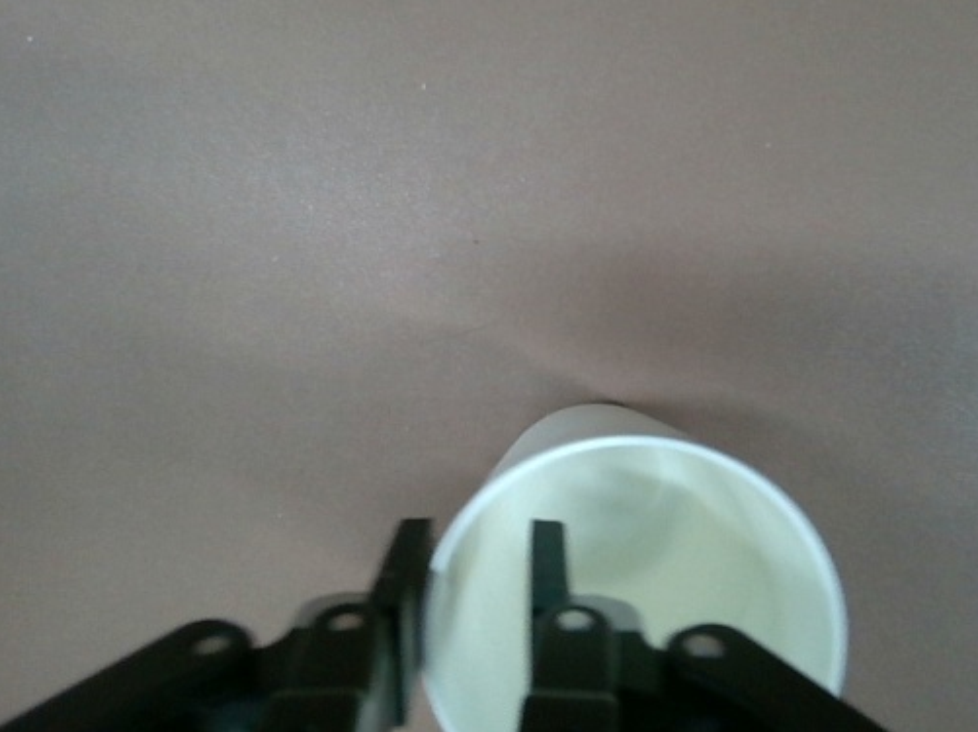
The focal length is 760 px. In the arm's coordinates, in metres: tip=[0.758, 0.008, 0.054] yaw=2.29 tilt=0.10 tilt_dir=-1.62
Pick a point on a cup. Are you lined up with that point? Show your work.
Cup: pixel (678, 531)
Where the gripper would land: (482, 579)
Offset right in the picture ≈ 0.048 m
Offset up in the picture ≈ 0.000 m
Picture right, in the arm's axes = (cos(yaw), sin(yaw)) = (cos(2.29), sin(2.29)) = (-0.659, 0.752)
Picture up, in the arm's axes = (-sin(yaw), cos(yaw)) = (-0.752, -0.659)
Move = offset right * picture right + offset up * picture up = 0.048 * (-0.659, 0.752) + 0.000 * (-0.752, -0.659) = (-0.032, 0.036) m
New position = tip + move = (0.758, 0.008) + (-0.032, 0.036) = (0.726, 0.044) m
Length of the move = sqrt((-0.032)^2 + 0.036^2) = 0.048 m
Lined up (within 0.02 m)? 0.048 >= 0.02, so no
